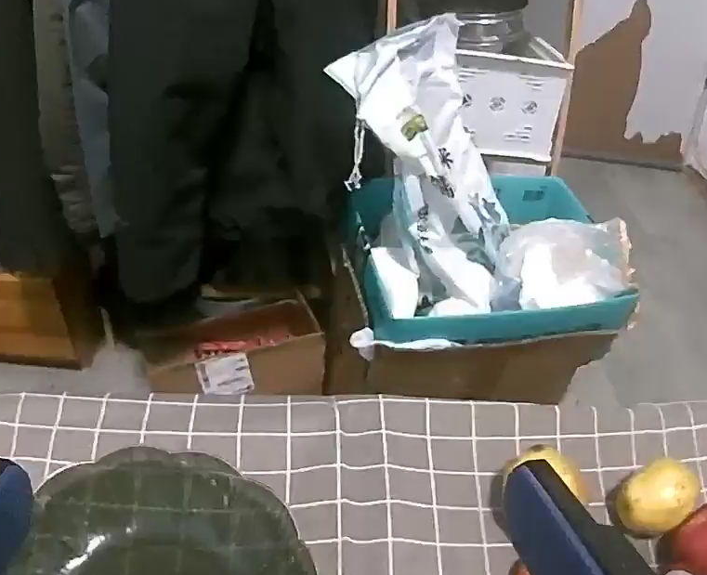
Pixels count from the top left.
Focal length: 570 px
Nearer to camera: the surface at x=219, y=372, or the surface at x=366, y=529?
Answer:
The surface at x=366, y=529.
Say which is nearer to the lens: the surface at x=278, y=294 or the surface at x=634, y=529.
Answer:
The surface at x=634, y=529.
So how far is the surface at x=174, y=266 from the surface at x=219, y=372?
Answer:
Roughly 21.6 cm.
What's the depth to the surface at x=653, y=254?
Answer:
Roughly 140.6 cm.
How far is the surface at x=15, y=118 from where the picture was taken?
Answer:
Roughly 54.4 cm.
